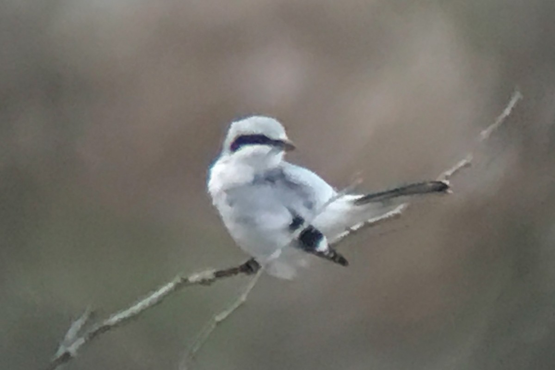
Camera-to-bird at (286, 198) range?
approximately 0.673 m

please estimate depth for the spot at pixel (471, 6)
approximately 0.716 m

Give the depth of the spot at pixel (127, 9) relative to the camera.
approximately 0.693 m

Quick one: depth of the spot at pixel (266, 103)?
approximately 0.692 m

distance camera the spot at pixel (312, 30)
approximately 0.701 m

